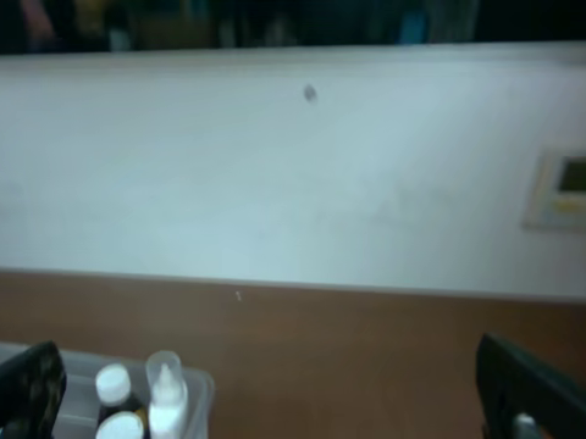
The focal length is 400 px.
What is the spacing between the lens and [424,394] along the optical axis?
51.2 cm

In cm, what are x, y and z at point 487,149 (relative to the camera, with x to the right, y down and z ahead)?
(29.6, -10.8, 63.5)

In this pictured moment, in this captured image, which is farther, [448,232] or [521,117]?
[448,232]

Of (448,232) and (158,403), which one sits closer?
(158,403)

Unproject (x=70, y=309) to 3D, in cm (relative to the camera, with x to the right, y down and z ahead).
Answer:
(-37.6, 15.2, 63.3)

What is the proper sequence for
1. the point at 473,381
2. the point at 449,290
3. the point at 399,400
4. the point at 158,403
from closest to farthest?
the point at 473,381
the point at 158,403
the point at 399,400
the point at 449,290

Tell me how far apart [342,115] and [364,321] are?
1.065 ft

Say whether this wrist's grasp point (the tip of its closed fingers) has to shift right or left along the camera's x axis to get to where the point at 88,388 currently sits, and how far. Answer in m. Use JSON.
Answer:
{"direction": "left", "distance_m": 0.213}

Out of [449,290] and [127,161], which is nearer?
[127,161]

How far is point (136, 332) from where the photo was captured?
1.938 feet

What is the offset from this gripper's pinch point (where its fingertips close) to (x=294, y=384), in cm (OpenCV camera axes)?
(1.1, 17.9, 41.9)

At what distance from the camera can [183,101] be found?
61.2 cm

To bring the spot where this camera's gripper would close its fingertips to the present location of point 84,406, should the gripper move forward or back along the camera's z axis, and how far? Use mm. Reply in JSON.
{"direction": "forward", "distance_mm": 329}

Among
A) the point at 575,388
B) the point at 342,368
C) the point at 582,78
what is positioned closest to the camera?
the point at 575,388

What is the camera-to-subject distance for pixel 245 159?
647mm

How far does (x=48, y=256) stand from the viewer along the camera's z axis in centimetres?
73.1

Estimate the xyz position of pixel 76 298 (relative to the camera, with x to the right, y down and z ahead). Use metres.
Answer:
(-0.382, 0.139, 0.663)

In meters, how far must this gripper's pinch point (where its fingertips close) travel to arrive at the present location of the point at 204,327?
0.546

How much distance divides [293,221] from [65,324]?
0.409m

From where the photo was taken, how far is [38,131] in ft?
2.081

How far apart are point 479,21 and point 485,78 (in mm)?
78

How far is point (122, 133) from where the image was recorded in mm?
634

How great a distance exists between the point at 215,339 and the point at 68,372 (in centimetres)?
52.7

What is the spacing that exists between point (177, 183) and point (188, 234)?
9.8cm

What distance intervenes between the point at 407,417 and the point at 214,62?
1.791 feet

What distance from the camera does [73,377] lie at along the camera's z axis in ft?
0.282

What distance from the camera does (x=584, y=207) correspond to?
663 millimetres
